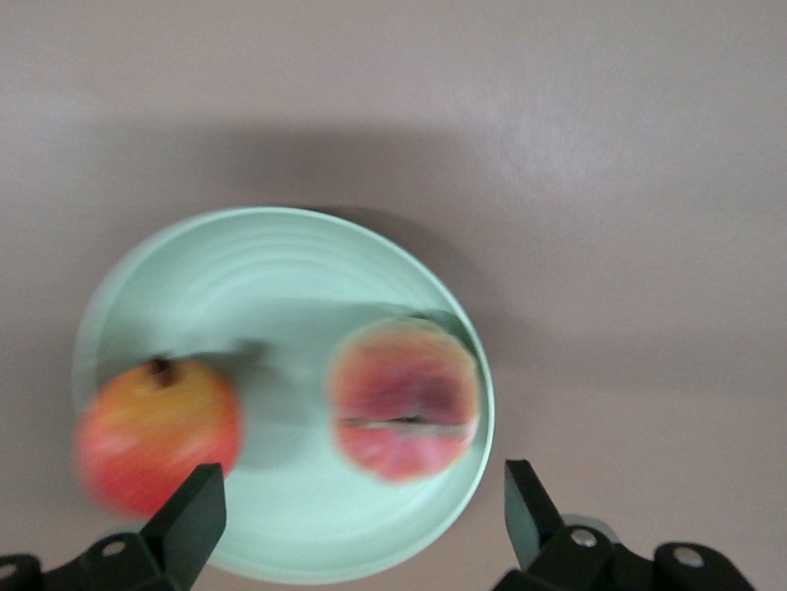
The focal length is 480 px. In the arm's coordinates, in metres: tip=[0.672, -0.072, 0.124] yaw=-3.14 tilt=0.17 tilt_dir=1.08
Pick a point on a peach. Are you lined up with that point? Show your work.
Peach: pixel (402, 381)
Where the gripper would land: (383, 389)
Gap right in the picture ≈ 0.009 m
Gap up in the picture ≈ 0.004 m
Picture right, in the arm's axes = (cos(yaw), sin(yaw)) = (cos(-3.14), sin(-3.14)) = (-1.000, -0.002)
Picture up, in the arm's axes = (-sin(yaw), cos(yaw)) = (0.002, -1.000)
Move = gap right · picture right + gap up · picture up = 0.009 · (-1.000, -0.002) + 0.004 · (0.002, -1.000) = (-0.009, -0.004) m
New position = tip + move = (0.672, -0.072) + (-0.009, -0.004) = (0.663, -0.076) m
Distance to move = √((-0.009)² + (-0.004)²) = 0.010 m
Lined up (within 0.02 m)? 0.010 < 0.02, so yes
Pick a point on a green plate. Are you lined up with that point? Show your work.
Green plate: pixel (255, 289)
Where the gripper would land: (383, 389)
Gap right in the picture ≈ -0.078 m
Gap up in the picture ≈ 0.033 m
Picture right, in the arm's axes = (cos(yaw), sin(yaw)) = (cos(-3.14), sin(-3.14)) = (-1.000, -0.002)
Picture up, in the arm's axes = (-sin(yaw), cos(yaw)) = (0.002, -1.000)
Move = gap right · picture right + gap up · picture up = -0.078 · (-1.000, -0.002) + 0.033 · (0.002, -1.000) = (0.078, -0.033) m
New position = tip + move = (0.672, -0.072) + (0.078, -0.033) = (0.750, -0.105) m
Distance to move = √(0.078² + (-0.033)²) = 0.085 m
Lined up (within 0.02 m)? 0.085 ≥ 0.02, so no
